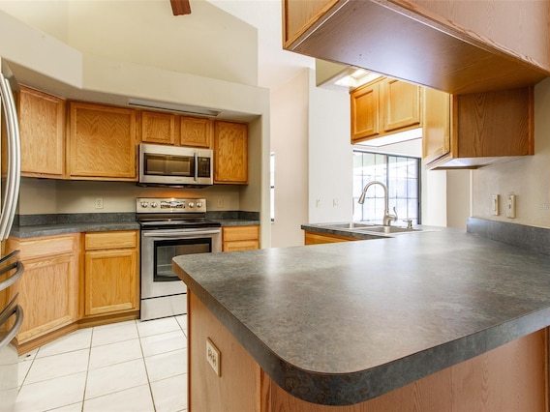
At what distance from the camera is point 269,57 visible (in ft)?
14.1

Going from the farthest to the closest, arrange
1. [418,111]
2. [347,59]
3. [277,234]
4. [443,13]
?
[277,234], [418,111], [347,59], [443,13]

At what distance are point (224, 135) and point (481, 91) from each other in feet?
8.96

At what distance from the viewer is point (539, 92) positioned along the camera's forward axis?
1240mm

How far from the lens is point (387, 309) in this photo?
0.61 metres

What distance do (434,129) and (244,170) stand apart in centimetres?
237

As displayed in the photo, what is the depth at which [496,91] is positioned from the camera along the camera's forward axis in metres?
1.32

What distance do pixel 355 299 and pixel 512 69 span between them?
1.06 meters

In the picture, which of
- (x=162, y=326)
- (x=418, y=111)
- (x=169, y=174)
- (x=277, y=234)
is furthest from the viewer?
(x=277, y=234)

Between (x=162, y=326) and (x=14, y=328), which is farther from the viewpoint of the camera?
(x=162, y=326)

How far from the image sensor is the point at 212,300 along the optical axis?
68 cm

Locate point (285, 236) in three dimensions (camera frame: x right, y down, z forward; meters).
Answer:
(0.16, 0.51, 4.98)

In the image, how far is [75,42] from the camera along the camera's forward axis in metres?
2.72

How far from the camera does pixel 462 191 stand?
5319 mm

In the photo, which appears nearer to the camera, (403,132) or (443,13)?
(443,13)

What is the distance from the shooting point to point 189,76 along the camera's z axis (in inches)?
119

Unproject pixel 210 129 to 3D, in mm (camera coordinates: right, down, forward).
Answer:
(-758, -900, 3459)

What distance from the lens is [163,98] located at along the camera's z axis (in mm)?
2874

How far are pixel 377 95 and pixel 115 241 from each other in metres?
2.64

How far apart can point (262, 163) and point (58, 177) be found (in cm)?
203

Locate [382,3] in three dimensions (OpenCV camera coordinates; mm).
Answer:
(253, -478, 714)

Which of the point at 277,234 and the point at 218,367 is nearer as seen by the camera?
the point at 218,367

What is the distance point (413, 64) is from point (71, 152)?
9.60ft
